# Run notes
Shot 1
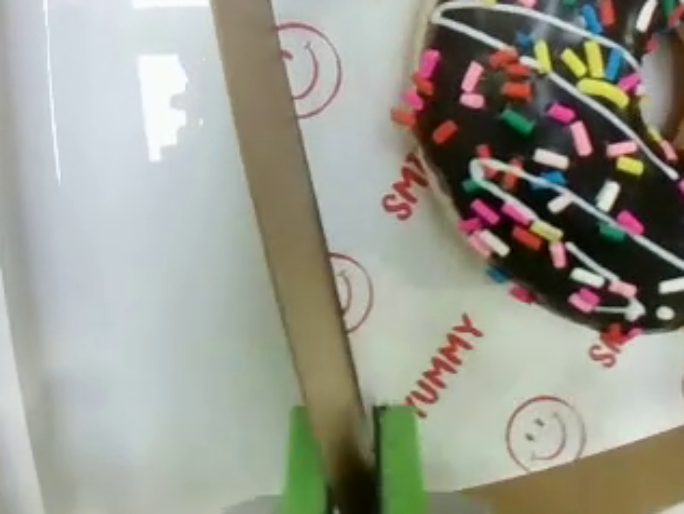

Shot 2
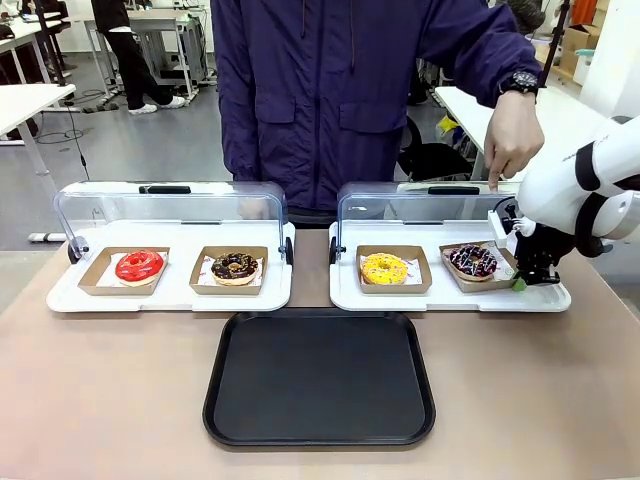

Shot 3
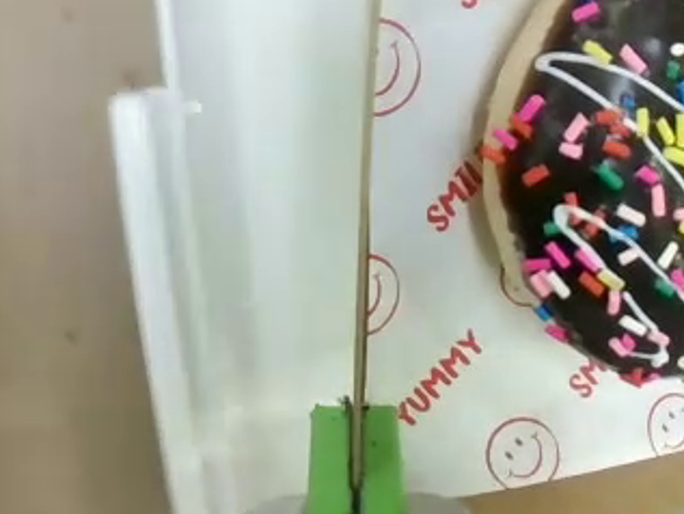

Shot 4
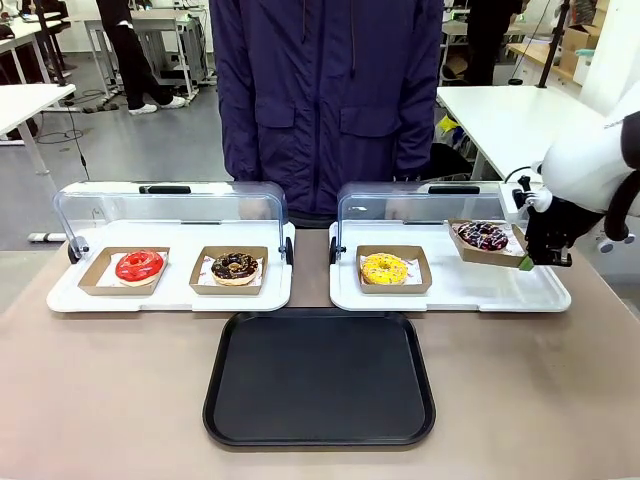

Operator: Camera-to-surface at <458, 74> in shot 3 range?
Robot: Its depth is about 16.7cm.
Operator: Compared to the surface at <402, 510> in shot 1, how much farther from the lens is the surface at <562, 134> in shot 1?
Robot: The surface at <562, 134> in shot 1 is 2.2cm farther back.
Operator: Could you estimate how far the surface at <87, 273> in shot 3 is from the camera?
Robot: Approximately 22.8cm.
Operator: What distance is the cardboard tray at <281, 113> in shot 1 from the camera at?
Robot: About 14.4cm.
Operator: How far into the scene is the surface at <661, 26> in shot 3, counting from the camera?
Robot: Depth: 13.6cm.
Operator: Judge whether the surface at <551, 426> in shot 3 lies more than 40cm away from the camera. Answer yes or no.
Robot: No
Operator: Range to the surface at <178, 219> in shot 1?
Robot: Approximately 15.8cm.
